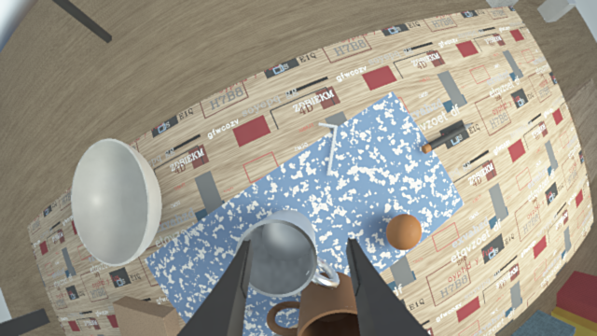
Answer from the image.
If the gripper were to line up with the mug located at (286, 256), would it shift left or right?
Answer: Pretty sure it's left.
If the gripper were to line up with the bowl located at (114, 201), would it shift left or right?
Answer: Pretty sure it's left.
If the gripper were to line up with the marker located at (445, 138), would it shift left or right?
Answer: Pretty sure it's right.
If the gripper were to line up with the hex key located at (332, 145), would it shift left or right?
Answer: Pretty sure it's right.
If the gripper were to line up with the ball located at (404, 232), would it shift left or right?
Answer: Pretty sure it's right.
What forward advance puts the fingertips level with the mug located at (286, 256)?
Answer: Roughly 13.5 centimetres ahead of the tips.
